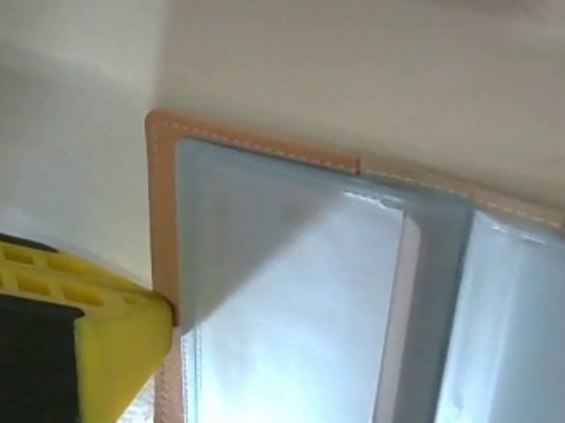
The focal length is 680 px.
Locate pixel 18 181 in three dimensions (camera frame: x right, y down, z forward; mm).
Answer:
(-85, -10, 219)

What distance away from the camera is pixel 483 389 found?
0.135 meters

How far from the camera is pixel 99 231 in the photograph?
0.203 m

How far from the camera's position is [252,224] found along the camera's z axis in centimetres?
15.6

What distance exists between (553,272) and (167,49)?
0.337 ft

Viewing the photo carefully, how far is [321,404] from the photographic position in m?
0.159

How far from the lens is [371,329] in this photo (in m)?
0.144

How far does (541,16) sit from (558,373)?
65mm

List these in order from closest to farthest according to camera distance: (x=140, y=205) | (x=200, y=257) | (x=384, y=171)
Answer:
(x=384, y=171) < (x=200, y=257) < (x=140, y=205)

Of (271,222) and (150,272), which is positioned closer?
(271,222)

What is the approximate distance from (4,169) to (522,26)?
0.554ft

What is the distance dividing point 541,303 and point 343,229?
0.042 meters

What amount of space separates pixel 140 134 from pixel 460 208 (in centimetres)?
9.0

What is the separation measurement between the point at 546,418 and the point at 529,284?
28mm

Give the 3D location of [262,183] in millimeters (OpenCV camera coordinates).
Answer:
(-4, -6, 152)

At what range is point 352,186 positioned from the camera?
14.1 centimetres

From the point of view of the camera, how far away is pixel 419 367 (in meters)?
0.140

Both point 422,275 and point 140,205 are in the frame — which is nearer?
point 422,275

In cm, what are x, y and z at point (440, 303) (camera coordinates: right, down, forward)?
(3.1, 1.8, 13.4)

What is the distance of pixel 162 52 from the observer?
0.550 ft

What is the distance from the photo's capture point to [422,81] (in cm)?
13.2

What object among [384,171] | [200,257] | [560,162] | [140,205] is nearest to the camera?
[560,162]

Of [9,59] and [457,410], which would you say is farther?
[9,59]
